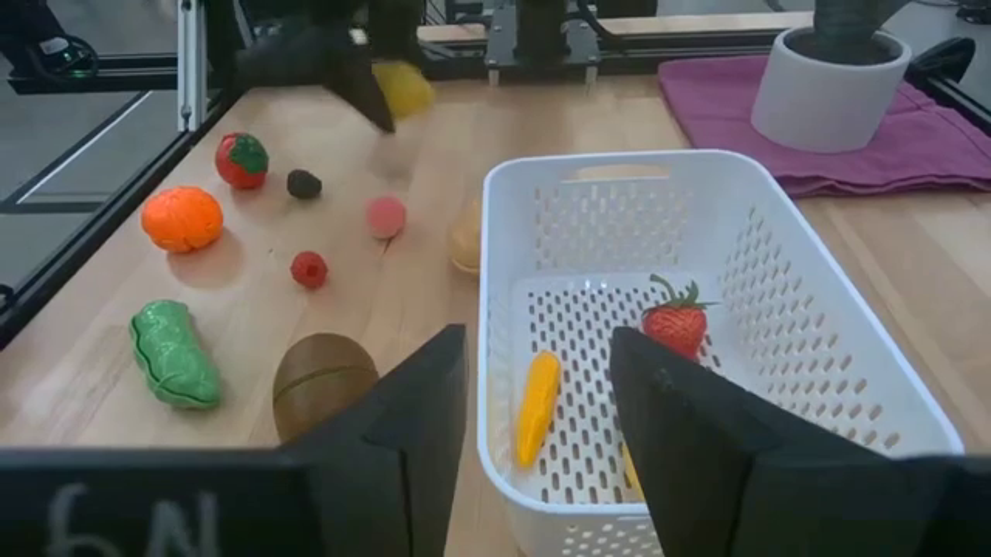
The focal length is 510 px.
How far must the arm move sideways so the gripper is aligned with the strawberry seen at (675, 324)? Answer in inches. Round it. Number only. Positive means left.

-3

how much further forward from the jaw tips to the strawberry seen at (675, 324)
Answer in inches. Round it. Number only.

6

